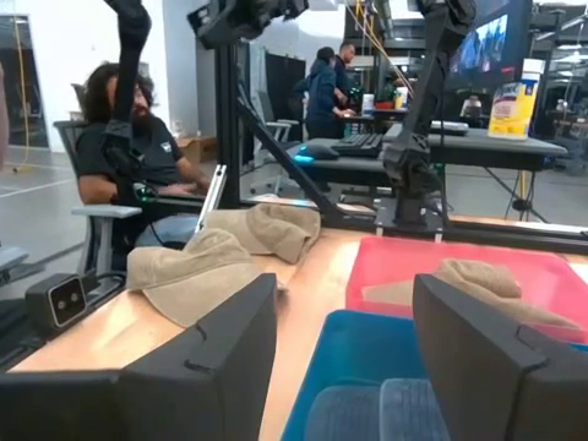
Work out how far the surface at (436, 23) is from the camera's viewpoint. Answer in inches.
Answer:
25.9 in
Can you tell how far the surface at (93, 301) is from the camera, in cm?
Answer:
48.8 cm
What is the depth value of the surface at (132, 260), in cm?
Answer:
52.4 cm
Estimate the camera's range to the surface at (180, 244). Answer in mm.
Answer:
742 mm
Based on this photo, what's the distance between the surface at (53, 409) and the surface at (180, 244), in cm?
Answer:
73.1 cm
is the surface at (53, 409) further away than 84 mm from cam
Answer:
nope
